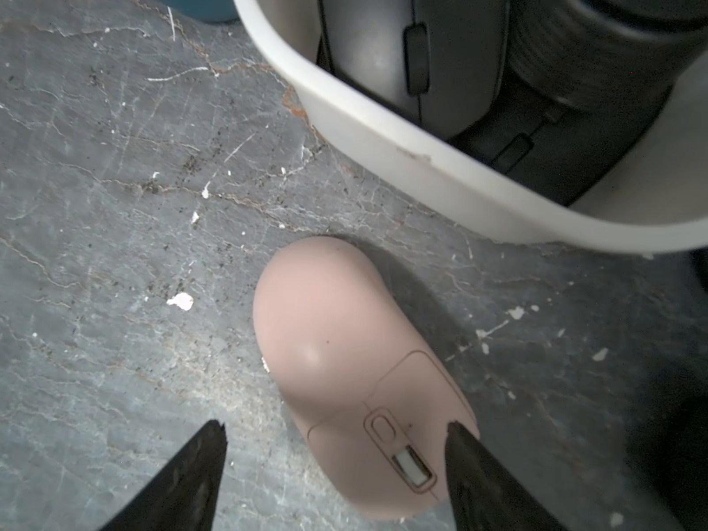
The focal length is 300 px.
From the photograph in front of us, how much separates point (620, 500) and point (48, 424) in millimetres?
259

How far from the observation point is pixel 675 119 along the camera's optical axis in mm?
110

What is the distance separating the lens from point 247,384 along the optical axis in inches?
5.35

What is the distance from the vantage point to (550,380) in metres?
0.132

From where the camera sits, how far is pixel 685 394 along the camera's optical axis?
0.430 feet

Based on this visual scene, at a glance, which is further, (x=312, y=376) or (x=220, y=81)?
(x=220, y=81)

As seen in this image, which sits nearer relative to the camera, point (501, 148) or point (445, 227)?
point (501, 148)

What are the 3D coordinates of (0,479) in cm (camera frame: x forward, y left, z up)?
(13.6, 17.4, -9.8)

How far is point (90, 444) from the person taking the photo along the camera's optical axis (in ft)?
0.446

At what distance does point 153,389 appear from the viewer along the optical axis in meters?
0.137

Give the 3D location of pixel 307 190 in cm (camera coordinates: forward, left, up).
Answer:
(14.2, 2.3, 3.4)

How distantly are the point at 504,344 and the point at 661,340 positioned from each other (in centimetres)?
6.4

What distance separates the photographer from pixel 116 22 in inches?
6.01

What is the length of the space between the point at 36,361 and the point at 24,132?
0.113 m

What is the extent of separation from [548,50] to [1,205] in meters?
0.252

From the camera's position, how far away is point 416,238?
0.456 ft

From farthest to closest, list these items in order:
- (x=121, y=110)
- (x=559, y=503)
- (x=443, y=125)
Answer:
(x=121, y=110) > (x=559, y=503) > (x=443, y=125)

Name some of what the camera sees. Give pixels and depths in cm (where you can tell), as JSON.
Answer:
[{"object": "stray pink mouse", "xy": [333, 358], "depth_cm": 10.5}, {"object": "white bin", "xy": [388, 151]}]
